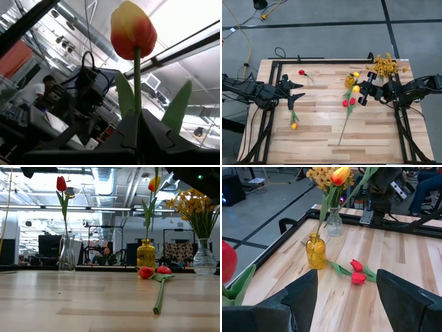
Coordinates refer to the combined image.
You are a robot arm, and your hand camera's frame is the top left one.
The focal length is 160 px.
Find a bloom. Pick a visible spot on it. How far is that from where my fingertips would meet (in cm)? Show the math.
Where the fingertips would meet: at (139, 116), depth ≈ 10.9 cm
Bloom: at (133, 29), depth ≈ 10.5 cm
Forward = object depth − fingertip depth = 10.5 − 10.9 = -0.4 cm
Right of the fingertips ≈ -0.4 cm
Down from the fingertips ≈ -5.8 cm
Straight-line distance = √(forward² + right² + down²) = √((-0.4)² + (-0.4)² + (-5.8)²) = 5.8 cm
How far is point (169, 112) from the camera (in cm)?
11.7
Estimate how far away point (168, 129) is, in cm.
7.6
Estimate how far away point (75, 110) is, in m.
0.415
